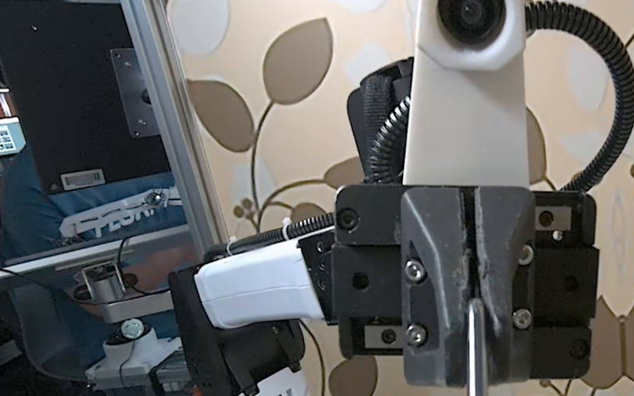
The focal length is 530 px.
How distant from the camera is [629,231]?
620 millimetres

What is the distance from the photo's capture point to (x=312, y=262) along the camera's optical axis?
0.363m

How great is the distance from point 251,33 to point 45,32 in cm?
28.3

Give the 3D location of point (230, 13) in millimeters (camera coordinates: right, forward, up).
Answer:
(-90, 752, 205)

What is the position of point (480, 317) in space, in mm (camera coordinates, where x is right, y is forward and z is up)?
(39, 121, -27)

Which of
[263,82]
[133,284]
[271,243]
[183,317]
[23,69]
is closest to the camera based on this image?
[271,243]

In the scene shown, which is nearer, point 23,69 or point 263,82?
point 263,82

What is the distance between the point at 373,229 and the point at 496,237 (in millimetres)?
58

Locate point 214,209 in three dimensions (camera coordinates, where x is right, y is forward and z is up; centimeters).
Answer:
(-12.7, 81.4, -2.0)

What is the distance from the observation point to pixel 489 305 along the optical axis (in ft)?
0.420

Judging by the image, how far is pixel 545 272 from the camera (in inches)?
7.74

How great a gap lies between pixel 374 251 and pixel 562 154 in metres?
0.519

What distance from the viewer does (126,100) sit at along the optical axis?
3.017 feet

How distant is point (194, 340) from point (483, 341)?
0.414 m

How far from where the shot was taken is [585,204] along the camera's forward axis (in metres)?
0.192

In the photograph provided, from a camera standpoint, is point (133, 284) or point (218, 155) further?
point (133, 284)

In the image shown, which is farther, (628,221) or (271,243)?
(628,221)

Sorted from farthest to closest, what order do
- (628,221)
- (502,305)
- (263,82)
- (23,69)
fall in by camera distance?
(23,69), (263,82), (628,221), (502,305)

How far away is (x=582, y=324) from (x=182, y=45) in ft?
2.231

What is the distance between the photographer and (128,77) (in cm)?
91.5

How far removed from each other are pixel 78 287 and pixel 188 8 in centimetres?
43.0

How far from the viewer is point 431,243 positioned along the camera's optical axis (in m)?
0.157

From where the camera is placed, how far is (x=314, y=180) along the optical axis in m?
0.757
